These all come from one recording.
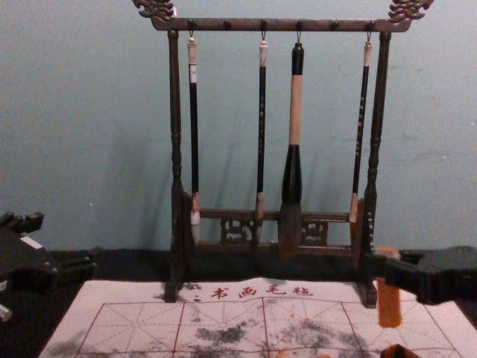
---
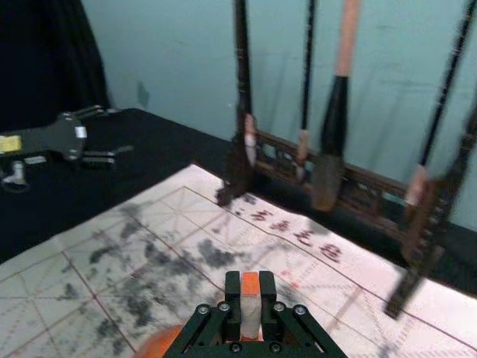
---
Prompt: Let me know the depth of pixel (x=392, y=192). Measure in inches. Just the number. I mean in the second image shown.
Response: 11.1

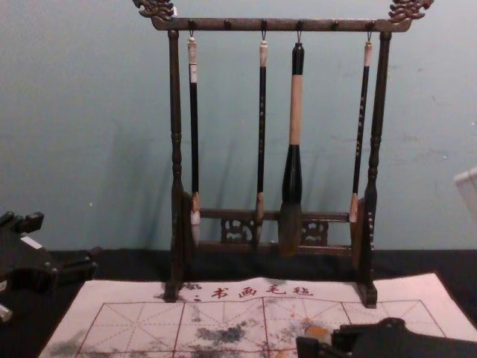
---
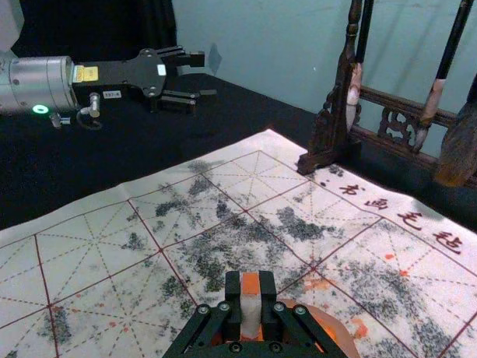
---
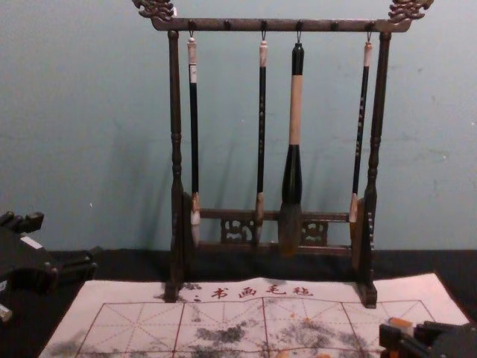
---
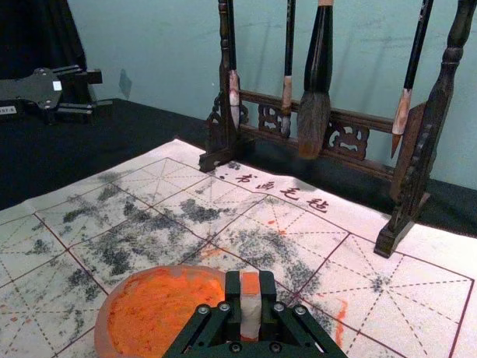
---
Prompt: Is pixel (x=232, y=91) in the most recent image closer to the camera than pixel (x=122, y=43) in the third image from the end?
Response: yes

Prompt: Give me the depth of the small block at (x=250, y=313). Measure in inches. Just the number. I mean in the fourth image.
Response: 5.6

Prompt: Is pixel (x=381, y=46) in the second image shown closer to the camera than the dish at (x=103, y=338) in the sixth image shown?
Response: no

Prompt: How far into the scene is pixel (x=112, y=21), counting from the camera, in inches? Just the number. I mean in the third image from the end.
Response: 33.1

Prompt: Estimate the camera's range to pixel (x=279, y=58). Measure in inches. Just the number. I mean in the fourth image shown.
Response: 22.9

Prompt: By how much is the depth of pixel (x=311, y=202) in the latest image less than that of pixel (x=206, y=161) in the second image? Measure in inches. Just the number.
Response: 8.5

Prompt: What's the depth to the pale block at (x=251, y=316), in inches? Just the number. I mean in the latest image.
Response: 5.6

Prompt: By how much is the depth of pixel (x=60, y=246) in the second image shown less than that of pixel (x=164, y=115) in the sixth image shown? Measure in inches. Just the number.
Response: 11.4

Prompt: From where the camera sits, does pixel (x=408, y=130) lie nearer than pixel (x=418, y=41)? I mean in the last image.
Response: no

